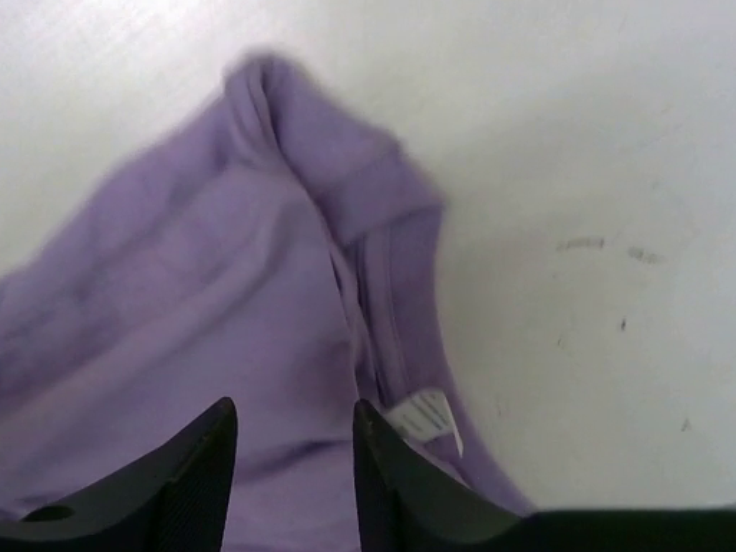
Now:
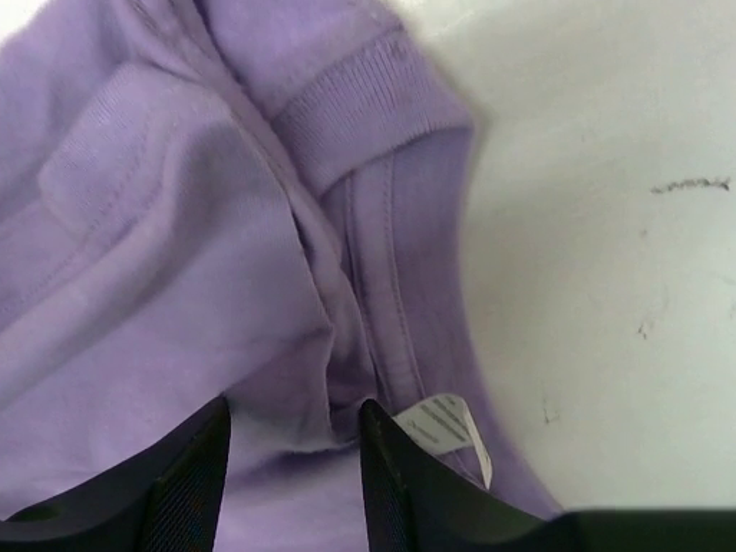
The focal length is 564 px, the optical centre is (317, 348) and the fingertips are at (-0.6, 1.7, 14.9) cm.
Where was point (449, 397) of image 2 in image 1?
[431, 392]
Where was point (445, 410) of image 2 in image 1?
[427, 404]
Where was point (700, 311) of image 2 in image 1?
[596, 329]
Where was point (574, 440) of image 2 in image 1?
[519, 428]
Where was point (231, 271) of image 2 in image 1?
[285, 300]
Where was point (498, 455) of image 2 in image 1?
[466, 440]
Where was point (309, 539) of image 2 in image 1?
[319, 522]
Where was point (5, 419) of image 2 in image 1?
[91, 420]
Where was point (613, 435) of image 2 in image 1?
[546, 423]
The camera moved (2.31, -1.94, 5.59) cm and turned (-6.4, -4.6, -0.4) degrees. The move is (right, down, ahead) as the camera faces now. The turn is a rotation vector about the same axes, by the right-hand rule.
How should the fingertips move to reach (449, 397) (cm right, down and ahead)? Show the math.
In image 1: (431, 392)
Lens distortion: small
Without the rotation = (431, 392) rotated by (6.4, 4.6, 0.4) degrees = (479, 330)
Parallax in y = 330 - 397 = -67 px
Pixels from centre = 330 - 348 = -18 px
Depth = (focal length × move down - pixels from centre × move ahead) / parallax = (564 × (-1.94) - (-18) × 5.59) / (-67) = (-1094.16 - (-100.62)) / (-67) = -993.54 / (-67) = 14.8 cm
Right of the camera = (x - centre x) × depth / focal length = (449 - 317) × 14.8 / 564 = 3.5 cm
Down from the camera = (y - centre y) × depth / focal length = (397 - 348) × 14.8 / 564 = 1.3 cm
From the fingertips = (right, down, depth) - fingertips = (3.5, 1.3, 14.8) - (-0.6, 1.7, 14.9) = (4.1, -0.4, -0.1) cm
Between the fingers? maybe
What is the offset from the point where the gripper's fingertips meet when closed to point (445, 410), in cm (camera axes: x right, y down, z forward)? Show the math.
In image 1: (427, 404)
Lens distortion: small
Without the rotation = (427, 404) rotated by (6.4, 4.6, 0.4) degrees = (474, 342)
Parallax in y = 342 - 410 = -68 px
Pixels from centre = 342 - 348 = -6 px
Depth = (focal length × move down - pixels from centre × move ahead) / parallax = (564 × (-1.94) - (-6) × 5.59) / (-68) = (-1094.16 - (-33.54)) / (-68) = -1060.62 / (-68) = 15.6 cm
Right of the camera = (x - centre x) × depth / focal length = (445 - 317) × 15.6 / 564 = 3.5 cm
Down from the camera = (y - centre y) × depth / focal length = (410 - 348) × 15.6 / 564 = 1.7 cm
From the fingertips = (right, down, depth) - fingertips = (3.5, 1.7, 15.6) - (-0.6, 1.7, 14.9) = (4.1, 0.0, 0.7) cm
Between the fingers? maybe
